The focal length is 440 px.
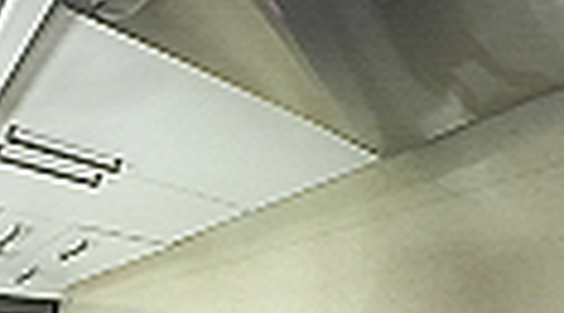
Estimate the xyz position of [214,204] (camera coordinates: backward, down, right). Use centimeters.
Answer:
(-125.4, 13.9, -19.4)

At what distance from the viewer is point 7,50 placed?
1.972 ft

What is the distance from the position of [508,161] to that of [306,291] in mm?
608

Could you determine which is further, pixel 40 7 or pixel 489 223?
pixel 489 223

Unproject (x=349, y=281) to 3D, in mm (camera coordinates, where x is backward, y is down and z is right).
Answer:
(-1085, 313, 168)

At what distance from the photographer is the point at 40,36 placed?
616 mm

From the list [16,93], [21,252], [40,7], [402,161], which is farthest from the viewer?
[21,252]

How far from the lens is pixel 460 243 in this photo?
908 millimetres

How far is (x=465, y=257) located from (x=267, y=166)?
1.534 ft

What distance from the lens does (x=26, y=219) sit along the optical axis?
4.417ft

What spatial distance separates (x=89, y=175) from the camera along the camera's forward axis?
1.058 m

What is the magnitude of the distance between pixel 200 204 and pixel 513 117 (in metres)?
0.823

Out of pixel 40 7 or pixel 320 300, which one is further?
pixel 320 300

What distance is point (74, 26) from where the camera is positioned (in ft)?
1.971

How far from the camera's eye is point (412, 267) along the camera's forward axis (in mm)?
970

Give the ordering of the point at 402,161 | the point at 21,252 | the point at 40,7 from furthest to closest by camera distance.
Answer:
the point at 21,252
the point at 402,161
the point at 40,7

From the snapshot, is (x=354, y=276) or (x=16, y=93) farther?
(x=354, y=276)

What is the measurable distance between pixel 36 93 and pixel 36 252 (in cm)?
121.8

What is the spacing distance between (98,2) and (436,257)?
799 millimetres

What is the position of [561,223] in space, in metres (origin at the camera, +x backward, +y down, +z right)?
(-0.790, 0.122, 0.505)

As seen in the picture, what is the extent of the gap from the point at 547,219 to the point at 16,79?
96.2 centimetres

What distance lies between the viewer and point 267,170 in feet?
3.436

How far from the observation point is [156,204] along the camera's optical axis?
1249mm
